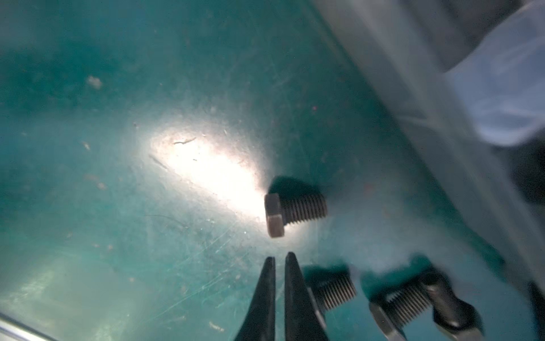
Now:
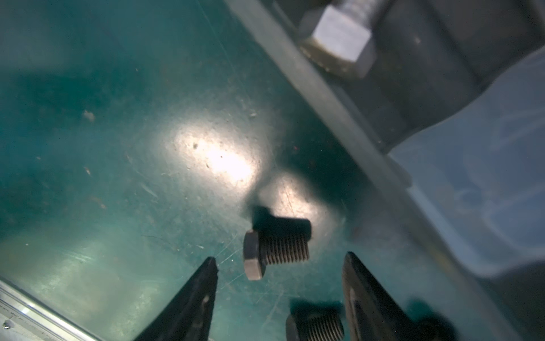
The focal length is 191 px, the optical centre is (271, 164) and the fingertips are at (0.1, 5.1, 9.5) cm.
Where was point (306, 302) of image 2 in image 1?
[319, 268]
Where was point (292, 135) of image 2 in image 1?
[311, 96]
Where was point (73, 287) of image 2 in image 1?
[52, 289]
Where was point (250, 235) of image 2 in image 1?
[270, 196]
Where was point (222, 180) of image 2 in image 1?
[240, 145]
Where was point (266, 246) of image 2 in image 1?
[284, 207]
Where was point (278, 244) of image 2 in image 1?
[299, 203]
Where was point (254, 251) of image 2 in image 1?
[277, 209]
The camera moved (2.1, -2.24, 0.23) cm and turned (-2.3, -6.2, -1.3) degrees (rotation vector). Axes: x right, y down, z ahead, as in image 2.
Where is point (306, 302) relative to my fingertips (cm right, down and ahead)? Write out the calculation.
Match in image 1: (319, 268)
Lens distortion: small
Without the rotation = (319, 268) rotated by (2.3, 6.2, 1.3) degrees = (338, 263)
Parallax in y = 263 − 302 = -39 px
Pixels from centre = 263 − 164 = 99 px
Depth = (focal length × move down − pixels from centre × move ahead) ÷ parallax = (191 × (-2.24) − 99 × 0.23) ÷ (-39) = (-427.84 − 22.77) ÷ (-39) = -450.61 ÷ (-39) = 11.6 cm
Right of the camera ≈ 2.2 cm
Down from the camera ≈ 7.8 cm
From the fingertips = (right, down, depth) − fingertips = (2.2, 7.8, 11.6) − (0.1, 5.1, 9.5) = (2.1, 2.7, 2.1) cm
Is that point where the fingertips would close? no
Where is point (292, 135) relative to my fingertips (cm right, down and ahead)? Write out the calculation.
Match in image 1: (311, 96)
Lens distortion: small
Without the rotation = (311, 96) rotated by (2.3, 6.2, 1.3) degrees = (336, 86)
Parallax in y = 86 − 135 = -49 px
Pixels from centre = 86 − 164 = -78 px
Depth = (focal length × move down − pixels from centre × move ahead) ÷ parallax = (191 × (-2.24) − (-78) × 0.23) ÷ (-49) = (-427.84 − (-17.94)) ÷ (-49) = -409.9 ÷ (-49) = 8.4 cm
Right of the camera = (x − centre x) × depth ÷ focal length = (292 − 271) × 8.4 ÷ 191 = 0.9 cm
Down from the camera = (y − centre y) × depth ÷ focal length = (135 − 164) × 8.4 ÷ 191 = -1.3 cm
From the fingertips = (right, down, depth) − fingertips = (0.9, -1.3, 8.4) − (0.1, 5.1, 9.5) = (0.8, -6.4, -1.1) cm
Is that point where the fingertips would close? no
